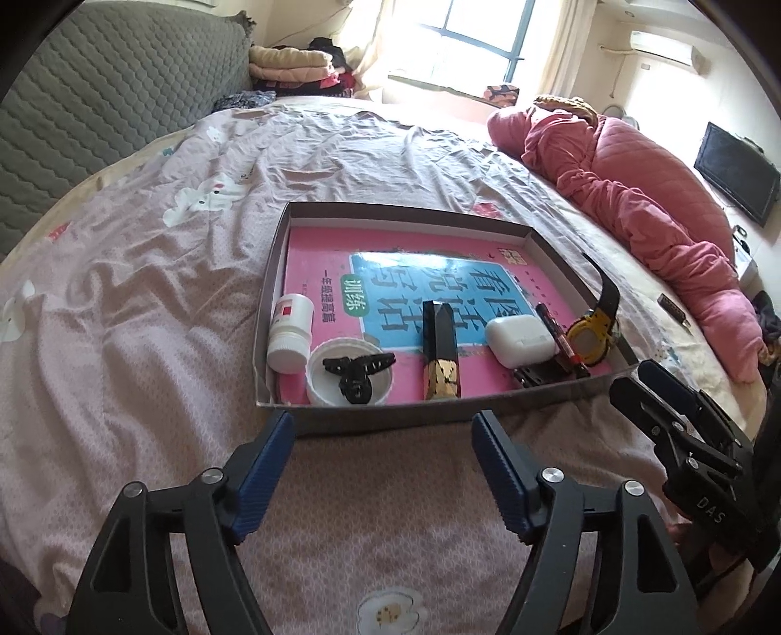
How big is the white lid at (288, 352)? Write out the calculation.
Real size ≈ 2.3 cm
Edge pixels: (288, 332), (288, 373)
Size in the image = 373 - 332 = 41 px
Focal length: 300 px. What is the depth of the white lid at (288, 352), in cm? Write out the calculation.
Distance from the camera = focal length * real size / size in the image = 300 * 2.3 / 41 = 16.8 cm
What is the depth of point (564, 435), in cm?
18.4
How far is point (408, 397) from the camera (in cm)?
18.1
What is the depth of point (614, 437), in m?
0.186
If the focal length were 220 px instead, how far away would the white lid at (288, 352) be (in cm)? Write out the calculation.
Distance from the camera = focal length * real size / size in the image = 220 * 2.3 / 41 = 12.3 cm
